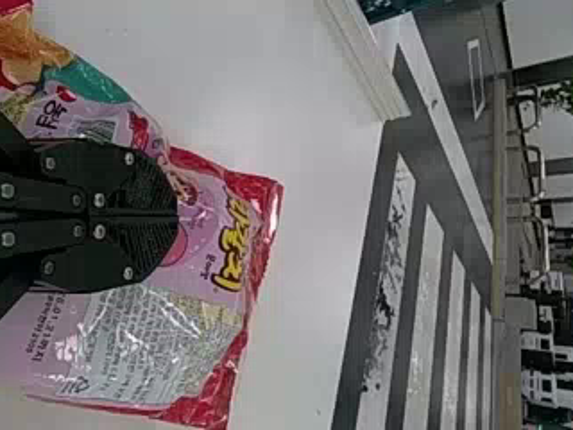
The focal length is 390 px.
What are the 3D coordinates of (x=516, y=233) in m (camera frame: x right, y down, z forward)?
(4.221, 0.346, 6.975)

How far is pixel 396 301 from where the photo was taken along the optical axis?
261.0 cm

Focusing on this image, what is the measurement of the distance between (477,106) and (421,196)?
10.914 ft

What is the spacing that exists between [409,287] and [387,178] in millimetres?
840

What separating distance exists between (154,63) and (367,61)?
1.100 ft

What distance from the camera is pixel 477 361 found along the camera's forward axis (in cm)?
461.8

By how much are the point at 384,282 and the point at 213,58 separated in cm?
231.5

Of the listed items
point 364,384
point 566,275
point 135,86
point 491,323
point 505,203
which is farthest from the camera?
point 566,275

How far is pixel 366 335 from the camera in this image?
2.206m

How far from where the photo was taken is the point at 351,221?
0.501 m

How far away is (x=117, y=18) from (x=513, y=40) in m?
10.757

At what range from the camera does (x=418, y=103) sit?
3290mm

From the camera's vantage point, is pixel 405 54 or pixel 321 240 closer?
pixel 321 240

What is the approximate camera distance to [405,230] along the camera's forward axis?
2823mm

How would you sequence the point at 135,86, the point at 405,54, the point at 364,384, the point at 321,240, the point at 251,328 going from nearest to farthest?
1. the point at 135,86
2. the point at 251,328
3. the point at 321,240
4. the point at 364,384
5. the point at 405,54

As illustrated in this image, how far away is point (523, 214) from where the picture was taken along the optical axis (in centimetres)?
654.5

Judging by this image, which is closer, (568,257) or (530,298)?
(530,298)

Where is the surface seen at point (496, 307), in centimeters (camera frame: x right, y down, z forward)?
(311.9, 136.9, 564.8)

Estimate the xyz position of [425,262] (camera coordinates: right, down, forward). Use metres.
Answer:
(1.148, 0.393, 3.180)

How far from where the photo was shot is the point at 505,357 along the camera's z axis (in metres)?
5.990

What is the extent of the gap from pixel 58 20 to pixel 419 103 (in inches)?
136.50

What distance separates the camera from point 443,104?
3.983m

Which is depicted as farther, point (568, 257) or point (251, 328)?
point (568, 257)
